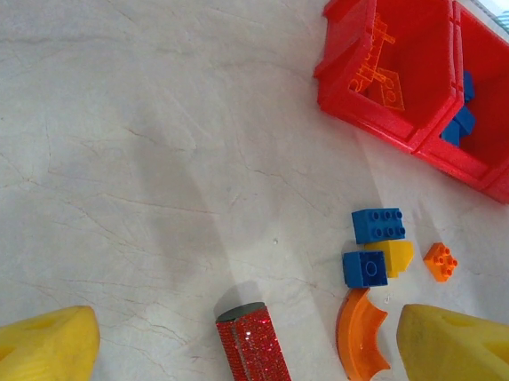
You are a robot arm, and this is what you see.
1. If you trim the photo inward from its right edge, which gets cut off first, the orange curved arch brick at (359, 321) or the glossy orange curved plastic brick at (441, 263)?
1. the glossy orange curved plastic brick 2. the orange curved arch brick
1.
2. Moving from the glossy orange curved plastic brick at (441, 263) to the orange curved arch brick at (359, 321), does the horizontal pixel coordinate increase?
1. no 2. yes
1.
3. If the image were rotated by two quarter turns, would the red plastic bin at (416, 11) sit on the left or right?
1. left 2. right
1.
